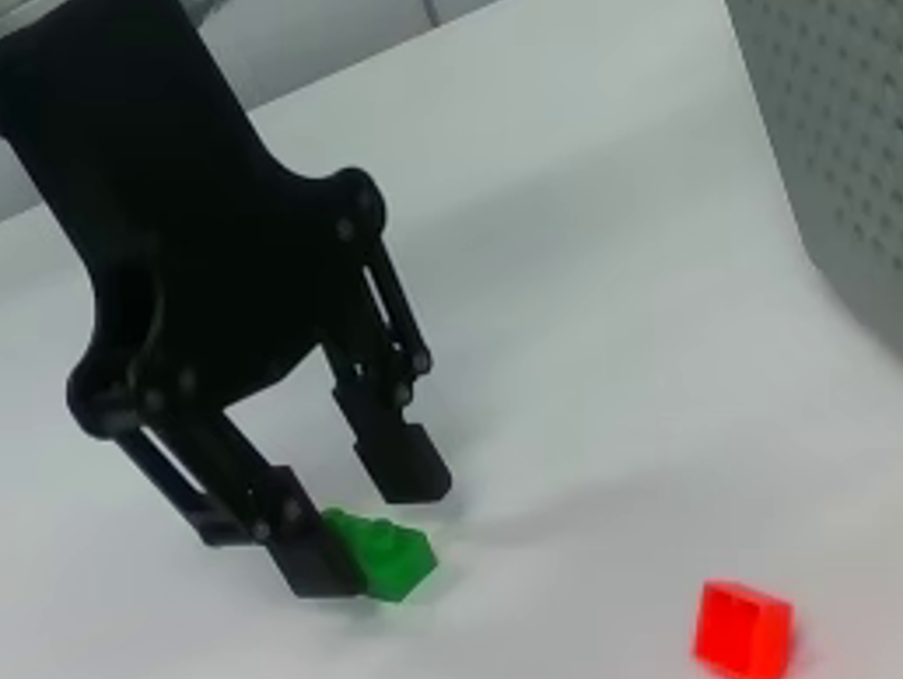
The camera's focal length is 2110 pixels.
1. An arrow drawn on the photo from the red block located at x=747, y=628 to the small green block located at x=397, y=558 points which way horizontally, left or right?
Left.
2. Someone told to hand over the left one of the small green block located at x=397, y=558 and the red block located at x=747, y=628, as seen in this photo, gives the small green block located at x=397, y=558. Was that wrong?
No.
